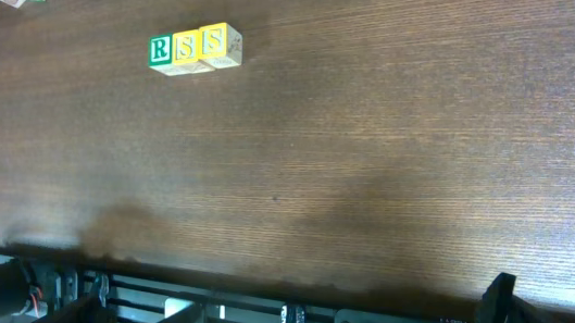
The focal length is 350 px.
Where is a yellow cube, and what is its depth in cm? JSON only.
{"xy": [221, 38], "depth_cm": 32.5}
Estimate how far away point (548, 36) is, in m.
0.25
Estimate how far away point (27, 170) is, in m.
0.48
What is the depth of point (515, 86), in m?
0.26
